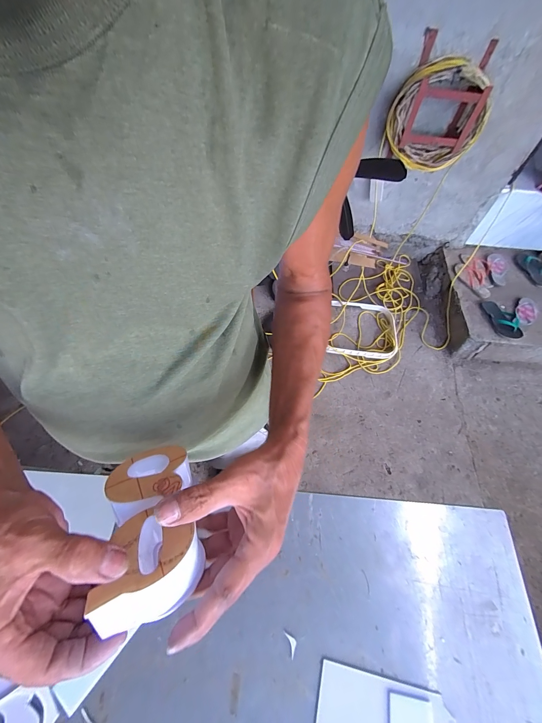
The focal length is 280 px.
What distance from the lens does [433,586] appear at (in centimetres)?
41.1

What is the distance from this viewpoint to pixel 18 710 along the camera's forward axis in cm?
33.9

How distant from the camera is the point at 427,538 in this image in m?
0.439

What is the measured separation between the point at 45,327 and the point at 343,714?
53.9 centimetres

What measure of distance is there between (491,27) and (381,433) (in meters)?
1.418

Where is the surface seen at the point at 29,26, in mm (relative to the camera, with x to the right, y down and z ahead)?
(-87, -120, 102)

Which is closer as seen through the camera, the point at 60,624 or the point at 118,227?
the point at 118,227

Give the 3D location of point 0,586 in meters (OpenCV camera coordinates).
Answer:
(-0.167, 0.139, 0.176)

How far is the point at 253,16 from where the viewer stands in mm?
133

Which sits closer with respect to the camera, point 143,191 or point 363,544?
point 143,191

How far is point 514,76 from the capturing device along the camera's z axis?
96.2 centimetres

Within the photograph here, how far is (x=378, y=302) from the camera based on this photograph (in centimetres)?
158.0

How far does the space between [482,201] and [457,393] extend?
3.076 ft

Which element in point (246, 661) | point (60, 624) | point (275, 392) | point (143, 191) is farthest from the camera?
point (246, 661)

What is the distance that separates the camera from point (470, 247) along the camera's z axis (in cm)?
151.1

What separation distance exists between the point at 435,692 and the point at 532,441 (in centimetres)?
136.4

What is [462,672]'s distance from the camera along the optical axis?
1.211ft

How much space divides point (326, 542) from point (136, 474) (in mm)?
320

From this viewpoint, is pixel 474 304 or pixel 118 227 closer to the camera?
pixel 118 227

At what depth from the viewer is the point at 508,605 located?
1.318 feet

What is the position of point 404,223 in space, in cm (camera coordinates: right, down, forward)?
(68.2, -70.3, 145.3)

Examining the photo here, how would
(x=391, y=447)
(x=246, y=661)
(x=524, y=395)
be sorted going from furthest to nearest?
1. (x=524, y=395)
2. (x=391, y=447)
3. (x=246, y=661)

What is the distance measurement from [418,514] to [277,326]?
14.81 inches
